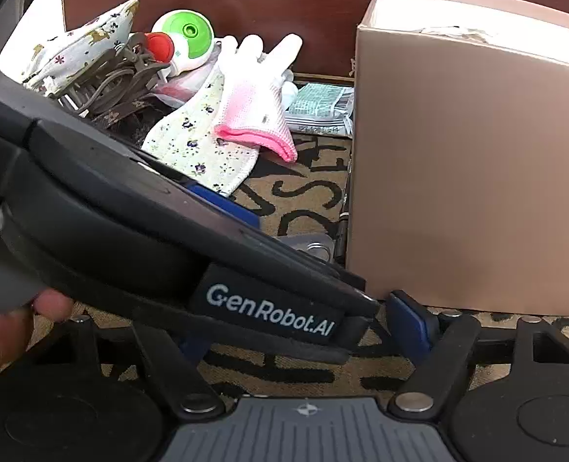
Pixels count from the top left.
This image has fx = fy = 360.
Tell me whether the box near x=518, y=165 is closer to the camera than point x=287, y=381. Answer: yes
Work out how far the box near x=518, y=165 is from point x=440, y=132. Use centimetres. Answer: 2.9
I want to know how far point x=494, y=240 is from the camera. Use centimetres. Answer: 12.2
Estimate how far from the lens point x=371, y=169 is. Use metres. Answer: 0.117
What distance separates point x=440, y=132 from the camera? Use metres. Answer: 0.100
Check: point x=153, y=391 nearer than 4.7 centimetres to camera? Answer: no
